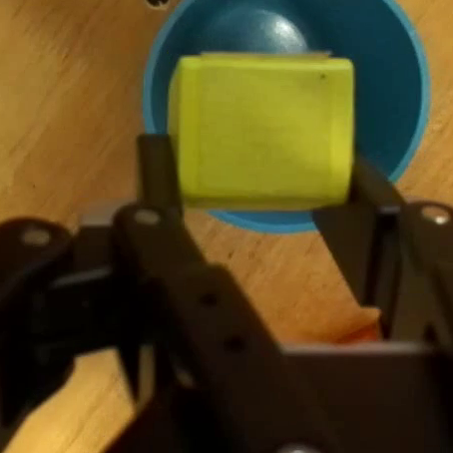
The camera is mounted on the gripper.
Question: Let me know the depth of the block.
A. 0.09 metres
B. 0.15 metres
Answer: B.

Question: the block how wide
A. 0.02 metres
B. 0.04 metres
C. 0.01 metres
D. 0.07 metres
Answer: B.

